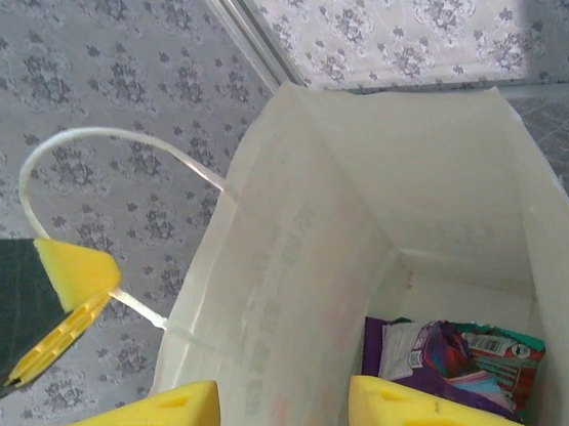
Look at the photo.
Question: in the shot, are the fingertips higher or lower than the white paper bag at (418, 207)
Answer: lower

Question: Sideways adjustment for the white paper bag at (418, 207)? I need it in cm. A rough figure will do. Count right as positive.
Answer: +9

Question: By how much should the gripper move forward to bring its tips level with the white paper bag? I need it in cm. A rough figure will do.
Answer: 18

